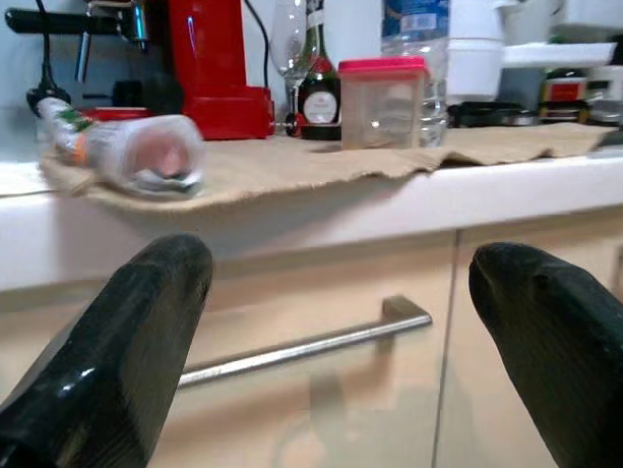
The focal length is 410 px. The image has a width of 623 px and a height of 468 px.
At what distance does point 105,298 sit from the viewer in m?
0.068

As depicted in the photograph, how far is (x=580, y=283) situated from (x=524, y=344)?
16 millimetres

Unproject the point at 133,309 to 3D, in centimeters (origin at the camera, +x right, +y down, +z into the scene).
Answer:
(-2.8, 1.2, 6.6)

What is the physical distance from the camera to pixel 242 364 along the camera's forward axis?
0.222m

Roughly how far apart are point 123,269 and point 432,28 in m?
0.363

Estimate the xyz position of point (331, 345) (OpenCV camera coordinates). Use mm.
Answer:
(12, 65, 241)

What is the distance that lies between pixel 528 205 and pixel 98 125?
0.875 feet

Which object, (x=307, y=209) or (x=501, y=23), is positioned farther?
(x=501, y=23)

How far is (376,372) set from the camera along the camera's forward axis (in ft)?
0.923

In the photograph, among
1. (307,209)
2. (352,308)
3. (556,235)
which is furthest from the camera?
(556,235)

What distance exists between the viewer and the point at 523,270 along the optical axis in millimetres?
81

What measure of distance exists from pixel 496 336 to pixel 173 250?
0.074m

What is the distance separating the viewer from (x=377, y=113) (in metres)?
0.301

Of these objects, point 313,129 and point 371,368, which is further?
point 313,129

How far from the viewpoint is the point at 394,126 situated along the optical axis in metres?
0.304

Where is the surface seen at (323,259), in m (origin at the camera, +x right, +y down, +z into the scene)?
(0.007, 0.015, 0.238)

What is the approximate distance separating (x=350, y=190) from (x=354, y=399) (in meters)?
0.149

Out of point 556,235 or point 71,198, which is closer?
point 71,198

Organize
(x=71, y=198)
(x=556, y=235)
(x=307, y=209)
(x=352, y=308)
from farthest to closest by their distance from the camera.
(x=556, y=235), (x=352, y=308), (x=307, y=209), (x=71, y=198)

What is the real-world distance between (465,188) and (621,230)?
0.184 meters

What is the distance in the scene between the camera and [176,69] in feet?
1.691

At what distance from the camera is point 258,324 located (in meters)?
0.233

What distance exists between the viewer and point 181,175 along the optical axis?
0.184 m
